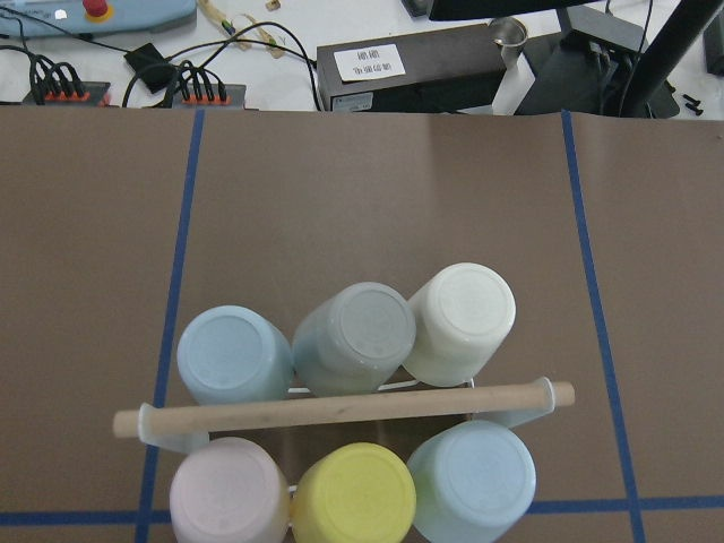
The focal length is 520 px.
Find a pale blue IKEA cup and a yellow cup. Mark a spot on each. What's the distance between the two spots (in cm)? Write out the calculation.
Pale blue IKEA cup: pixel (473, 472), depth ~ 28.5 cm
Yellow cup: pixel (355, 497), depth ~ 27.6 cm
Difference in the image plane ~ 6.5 cm
Depth difference = 28.5 - 27.6 = 0.9 cm
Straight-line distance = sqrt(difference in the image plane**2 + depth difference**2) = sqrt(6.5**2 + 0.9**2) = 6.6 cm
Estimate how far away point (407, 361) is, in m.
0.374
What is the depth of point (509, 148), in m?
0.561
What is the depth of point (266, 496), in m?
0.277
